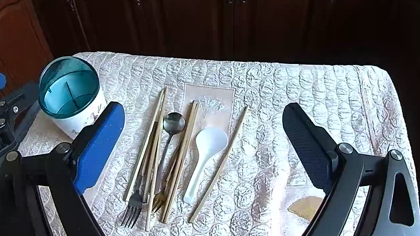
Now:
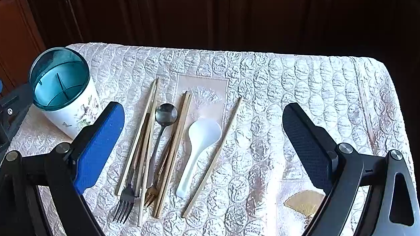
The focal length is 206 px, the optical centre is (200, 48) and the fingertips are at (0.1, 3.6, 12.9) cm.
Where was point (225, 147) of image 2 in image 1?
[231, 154]
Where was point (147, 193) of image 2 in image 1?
[154, 199]
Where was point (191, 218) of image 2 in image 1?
[198, 223]
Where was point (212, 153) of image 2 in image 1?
[219, 160]
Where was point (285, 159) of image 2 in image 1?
[289, 166]
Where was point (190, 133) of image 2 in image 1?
[197, 141]
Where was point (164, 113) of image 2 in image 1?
[171, 122]
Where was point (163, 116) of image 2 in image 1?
[170, 125]
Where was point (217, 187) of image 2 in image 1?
[224, 193]
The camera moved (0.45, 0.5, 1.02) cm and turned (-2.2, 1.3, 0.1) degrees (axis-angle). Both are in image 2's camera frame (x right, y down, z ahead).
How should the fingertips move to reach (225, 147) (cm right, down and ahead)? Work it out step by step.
Same point in image 1: (231, 154)
Lens distortion: too large to triangulate
Depth by eye ≈ 30.5 cm
Right of the camera ≈ 4.1 cm
Down from the camera ≈ 15.9 cm
From the fingertips = (right, down, depth) - fingertips = (4.1, 15.9, 30.5) - (0.1, 3.6, 12.9) = (4.0, 12.3, 17.6) cm
Between the fingers? no
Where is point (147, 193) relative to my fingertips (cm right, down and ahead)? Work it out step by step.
Same point in image 1: (154, 199)
Lens distortion: too large to triangulate
Depth by eye ≈ 24.1 cm
Right of the camera ≈ -7.8 cm
Down from the camera ≈ 21.3 cm
From the fingertips = (right, down, depth) - fingertips = (-7.8, 21.3, 24.1) - (0.1, 3.6, 12.9) = (-7.9, 17.7, 11.2) cm
Between the fingers? no
